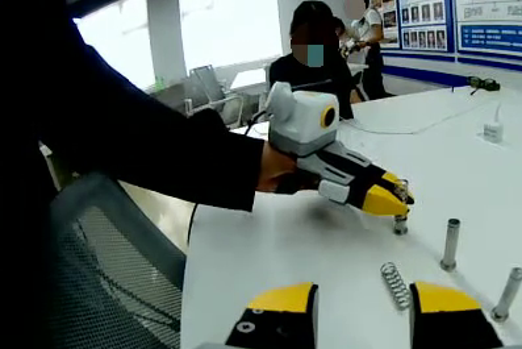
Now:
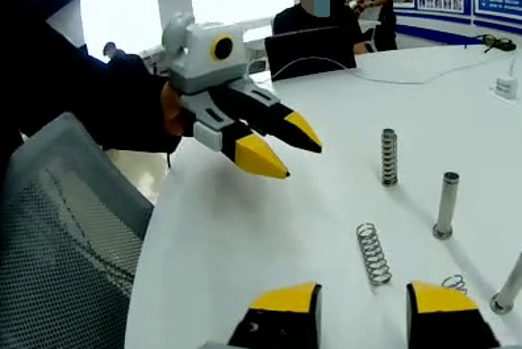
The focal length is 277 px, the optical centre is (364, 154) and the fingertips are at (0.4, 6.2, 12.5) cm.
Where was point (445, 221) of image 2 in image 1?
[449, 256]
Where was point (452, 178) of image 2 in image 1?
[455, 223]
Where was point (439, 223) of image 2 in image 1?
[445, 258]
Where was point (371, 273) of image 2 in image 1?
[397, 300]
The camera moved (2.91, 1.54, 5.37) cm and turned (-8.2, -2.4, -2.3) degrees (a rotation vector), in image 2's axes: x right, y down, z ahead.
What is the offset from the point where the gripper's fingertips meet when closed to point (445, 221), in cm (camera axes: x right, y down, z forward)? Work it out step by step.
Match in image 1: (449, 256)
Lens distortion: too large to triangulate
Depth ~ 20.1 cm
Right of the camera ~ 6.1 cm
Down from the camera ~ 5.1 cm
From the fingertips = (right, down, depth) - fingertips = (6.1, 5.1, 20.1) - (0.4, 6.2, 12.5) = (5.7, -1.1, 7.6) cm
Would closing now pinch that exact spot? no
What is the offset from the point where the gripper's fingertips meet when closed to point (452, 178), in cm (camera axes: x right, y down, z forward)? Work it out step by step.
Match in image 1: (455, 223)
Lens distortion: too large to triangulate
Depth ~ 18.7 cm
Right of the camera ~ 6.2 cm
Down from the camera ~ 1.7 cm
From the fingertips = (right, down, depth) - fingertips = (6.2, 1.7, 18.7) - (0.4, 6.2, 12.5) = (5.8, -4.5, 6.2) cm
Would closing now pinch that exact spot? no
